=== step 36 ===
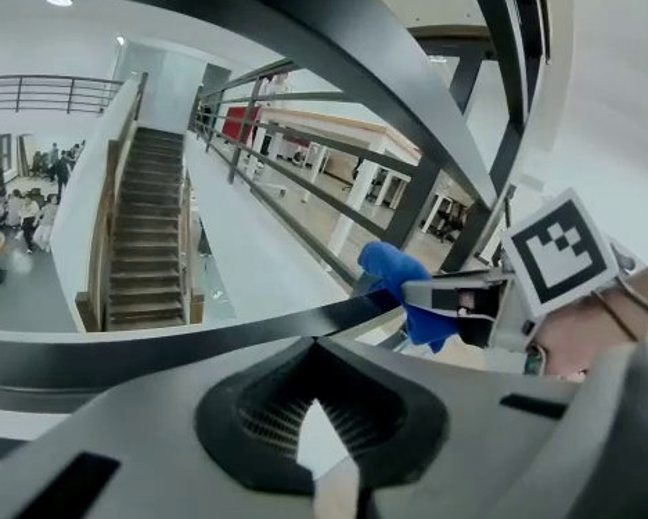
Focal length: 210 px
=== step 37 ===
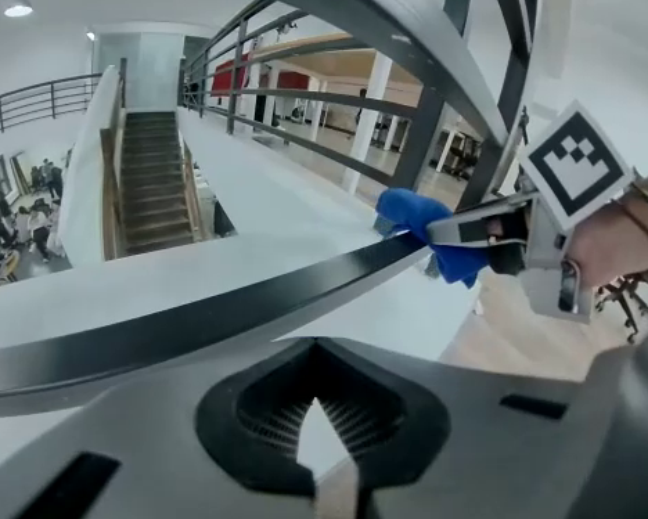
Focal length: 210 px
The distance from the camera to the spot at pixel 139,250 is 2.70 m.
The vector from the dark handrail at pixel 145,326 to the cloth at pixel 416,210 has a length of 0.32 m.
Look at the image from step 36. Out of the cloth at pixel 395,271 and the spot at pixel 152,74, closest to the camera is the cloth at pixel 395,271.
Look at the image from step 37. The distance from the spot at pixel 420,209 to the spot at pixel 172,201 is 4.21 m.
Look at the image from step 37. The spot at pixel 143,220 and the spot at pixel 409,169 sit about 4.06 m from each other.
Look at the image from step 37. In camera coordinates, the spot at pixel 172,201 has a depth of 3.16 m.
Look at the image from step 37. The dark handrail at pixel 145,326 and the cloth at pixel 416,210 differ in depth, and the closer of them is the dark handrail.
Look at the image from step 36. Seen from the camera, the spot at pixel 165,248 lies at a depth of 3.12 m.
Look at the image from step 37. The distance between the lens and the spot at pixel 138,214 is 2.77 m.
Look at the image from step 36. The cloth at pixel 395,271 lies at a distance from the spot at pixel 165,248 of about 4.06 m.
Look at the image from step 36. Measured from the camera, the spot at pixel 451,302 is 0.20 m away.
